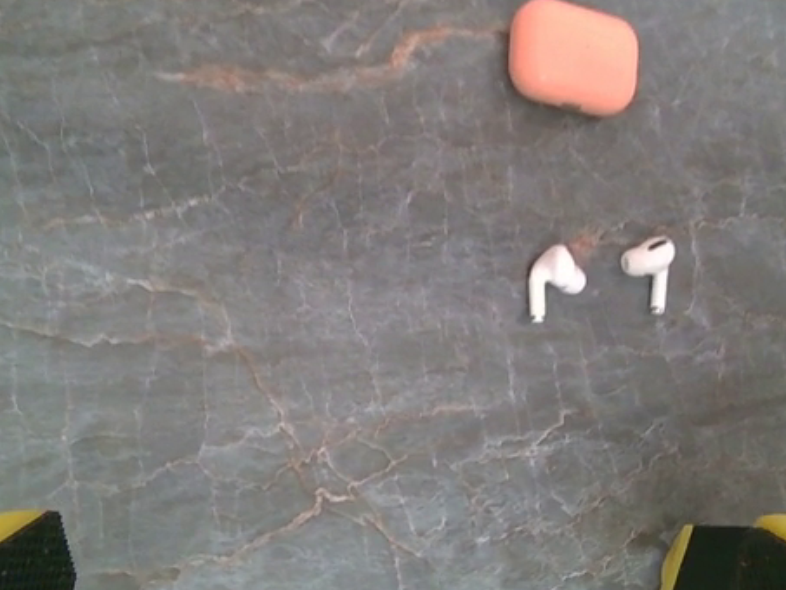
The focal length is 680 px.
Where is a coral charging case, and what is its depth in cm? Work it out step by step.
Pixel: (573, 54)
Edge pixels: (510, 41), (635, 72)
Size in pixels = √((635 − 510)² + (72 − 41)²) = 129 px
Physical size ≈ 5.8 cm
Distance from the camera = focal length × physical size / size in pixels = 680 × 5.8 / 129 = 30.6 cm
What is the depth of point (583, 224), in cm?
30.2
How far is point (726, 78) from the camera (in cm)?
33.9
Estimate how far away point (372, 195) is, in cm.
27.3
